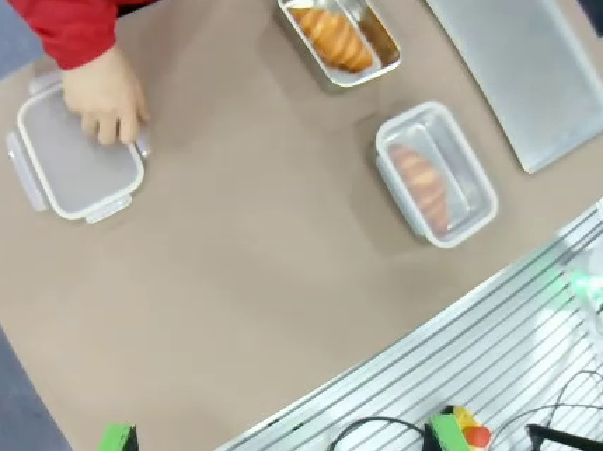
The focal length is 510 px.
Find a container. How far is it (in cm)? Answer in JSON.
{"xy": [471, 179], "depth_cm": 69.4}
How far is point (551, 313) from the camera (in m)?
0.933
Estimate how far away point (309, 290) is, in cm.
68.5
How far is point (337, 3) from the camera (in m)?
0.693
